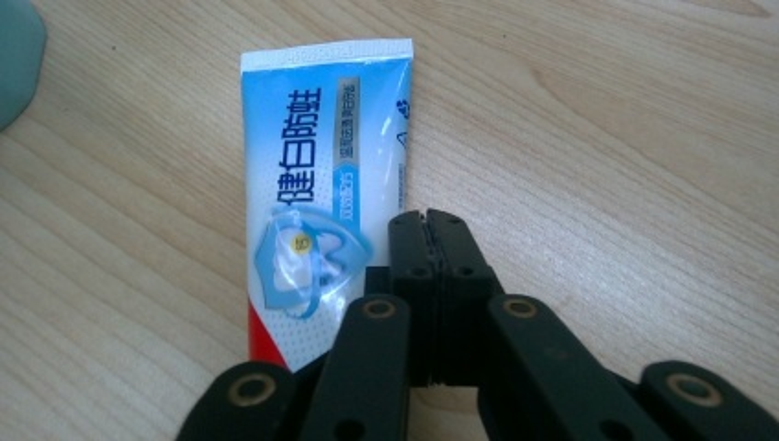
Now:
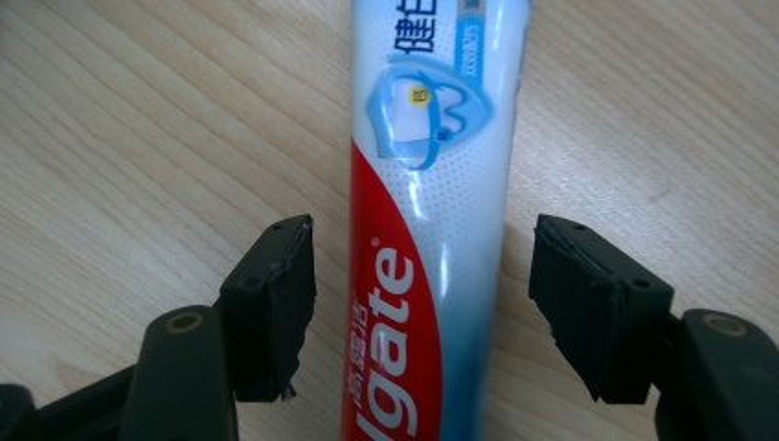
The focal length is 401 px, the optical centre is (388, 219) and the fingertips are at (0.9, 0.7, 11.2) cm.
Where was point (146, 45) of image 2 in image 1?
[69, 209]
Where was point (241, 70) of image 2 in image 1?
[157, 224]
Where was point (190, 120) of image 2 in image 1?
[108, 276]
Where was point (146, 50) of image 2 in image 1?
[68, 214]
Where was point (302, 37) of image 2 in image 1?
[211, 189]
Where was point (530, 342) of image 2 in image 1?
out of view
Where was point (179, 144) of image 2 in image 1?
[96, 300]
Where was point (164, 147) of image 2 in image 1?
[82, 305]
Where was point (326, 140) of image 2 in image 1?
[236, 283]
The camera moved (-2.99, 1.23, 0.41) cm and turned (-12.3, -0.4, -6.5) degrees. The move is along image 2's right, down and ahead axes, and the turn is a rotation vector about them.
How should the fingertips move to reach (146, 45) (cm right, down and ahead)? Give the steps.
Match in image 1: (69, 209)
Lens distortion: small
Without the rotation = (69, 209) rotated by (12.3, 0.4, 6.5) degrees = (69, 84)
Disparity in x = 69 - 146 = -77 px
Pixels from centre = 69 - 388 = -319 px
Depth = (focal length · move right - pixels from centre · move ahead) / disparity = (401 · (-2.99) - (-319) · 0.41) / (-77) = (-1198.99 - (-130.79)) / (-77) = -1068.2 / (-77) = 13.9 cm
Right of the camera = (x - centre x) · depth / focal length = (146 - 388) · 13.9 / 401 = -8.4 cm
Down from the camera = (y - centre y) · depth / focal length = (45 - 219) · 13.9 / 401 = -6.0 cm
Offset = (right, down, depth) - fingertips = (-8.4, -6.0, 13.9) - (0.9, 0.7, 11.2) = (-9.3, -6.7, 2.7) cm
Between the fingers? no
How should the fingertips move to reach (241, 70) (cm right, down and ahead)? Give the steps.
Match in image 1: (157, 224)
Lens distortion: small
Without the rotation = (157, 224) rotated by (12.3, 0.4, 6.5) degrees = (160, 110)
Disparity in x = 160 - 241 = -81 px
Pixels from centre = 160 - 388 = -228 px
Depth = (focal length · move right - pixels from centre · move ahead) / disparity = (401 · (-2.99) - (-228) · 0.41) / (-81) = (-1198.99 - (-93.48)) / (-81) = -1105.51 / (-81) = 13.6 cm
Right of the camera = (x - centre x) · depth / focal length = (241 - 388) · 13.6 / 401 = -5.0 cm
Down from the camera = (y - centre y) · depth / focal length = (70 - 219) · 13.6 / 401 = -5.1 cm
Offset = (right, down, depth) - fingertips = (-5.0, -5.1, 13.6) - (0.9, 0.7, 11.2) = (-5.9, -5.8, 2.4) cm
Between the fingers? no
